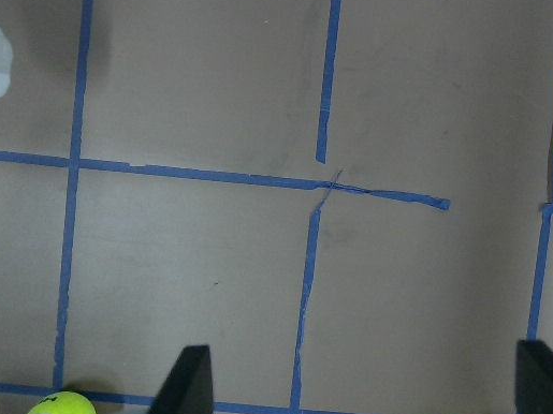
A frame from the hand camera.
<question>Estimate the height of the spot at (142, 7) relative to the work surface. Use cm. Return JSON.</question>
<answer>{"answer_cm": 0.0}</answer>
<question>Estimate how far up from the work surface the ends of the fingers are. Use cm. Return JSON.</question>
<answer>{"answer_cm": 34.0}</answer>
